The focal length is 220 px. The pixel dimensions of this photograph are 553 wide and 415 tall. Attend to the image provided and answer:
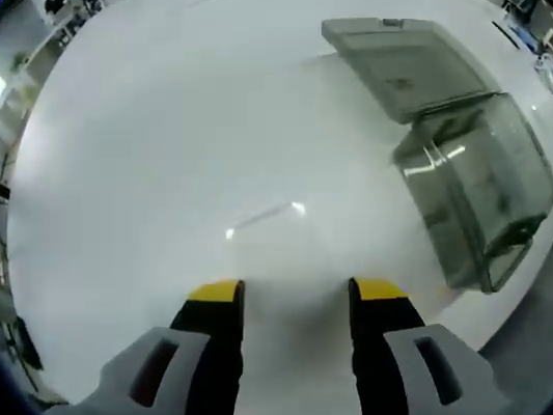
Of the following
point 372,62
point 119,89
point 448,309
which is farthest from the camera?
point 119,89

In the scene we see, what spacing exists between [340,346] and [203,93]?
225 millimetres

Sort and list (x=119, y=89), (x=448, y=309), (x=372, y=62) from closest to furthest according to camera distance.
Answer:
(x=448, y=309) → (x=372, y=62) → (x=119, y=89)

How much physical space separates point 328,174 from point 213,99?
0.118 meters

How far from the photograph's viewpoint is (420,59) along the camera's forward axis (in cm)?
14.1

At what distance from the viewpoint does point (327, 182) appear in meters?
0.143

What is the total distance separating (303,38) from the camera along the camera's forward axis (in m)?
0.182

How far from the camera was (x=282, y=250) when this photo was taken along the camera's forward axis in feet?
0.444

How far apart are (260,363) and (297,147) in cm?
15.1

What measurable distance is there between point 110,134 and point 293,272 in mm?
221

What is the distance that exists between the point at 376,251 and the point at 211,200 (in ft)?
0.375

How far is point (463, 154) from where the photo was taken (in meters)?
0.137

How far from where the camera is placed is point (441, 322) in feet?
0.363

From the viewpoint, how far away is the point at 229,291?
0.318ft

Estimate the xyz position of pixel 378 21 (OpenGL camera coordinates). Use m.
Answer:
(0.095, 0.176, -0.136)

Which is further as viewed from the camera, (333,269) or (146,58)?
(146,58)

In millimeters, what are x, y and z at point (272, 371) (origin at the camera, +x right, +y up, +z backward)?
(-5, -109, -116)

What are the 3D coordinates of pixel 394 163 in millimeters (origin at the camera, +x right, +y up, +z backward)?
(86, 31, -142)

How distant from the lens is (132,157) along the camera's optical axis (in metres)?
0.163

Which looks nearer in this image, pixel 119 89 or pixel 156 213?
pixel 156 213

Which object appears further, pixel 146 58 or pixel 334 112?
pixel 146 58

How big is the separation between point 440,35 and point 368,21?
4.09 inches

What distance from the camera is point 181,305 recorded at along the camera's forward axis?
0.132 meters
